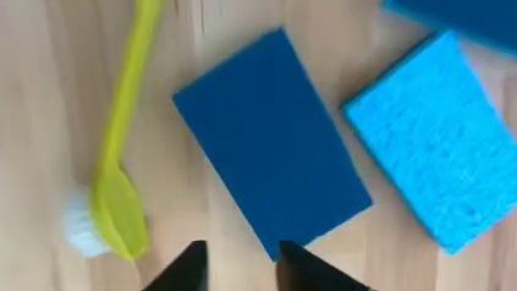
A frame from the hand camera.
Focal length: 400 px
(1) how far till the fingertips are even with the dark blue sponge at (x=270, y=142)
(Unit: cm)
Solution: It's 10.1 cm.
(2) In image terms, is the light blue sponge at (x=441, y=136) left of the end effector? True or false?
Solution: False.
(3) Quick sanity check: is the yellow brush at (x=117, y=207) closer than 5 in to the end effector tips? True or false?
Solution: True.
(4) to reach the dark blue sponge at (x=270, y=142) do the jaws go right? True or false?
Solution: True.
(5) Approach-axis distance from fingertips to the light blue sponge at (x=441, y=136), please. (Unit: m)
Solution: Estimated 0.106 m.
